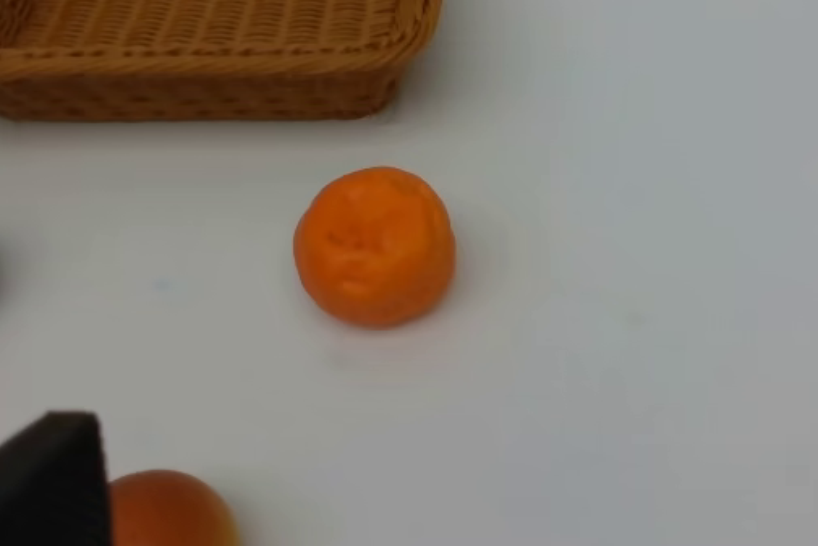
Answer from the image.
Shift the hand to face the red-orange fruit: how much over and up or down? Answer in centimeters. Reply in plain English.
Needs 9.7 centimeters left and 15.2 centimeters down to point at the red-orange fruit.

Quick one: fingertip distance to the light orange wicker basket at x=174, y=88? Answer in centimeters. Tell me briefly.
It's 43.7 centimeters.

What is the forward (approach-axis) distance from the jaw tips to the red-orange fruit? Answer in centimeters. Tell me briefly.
About 16.8 centimeters along the axis.

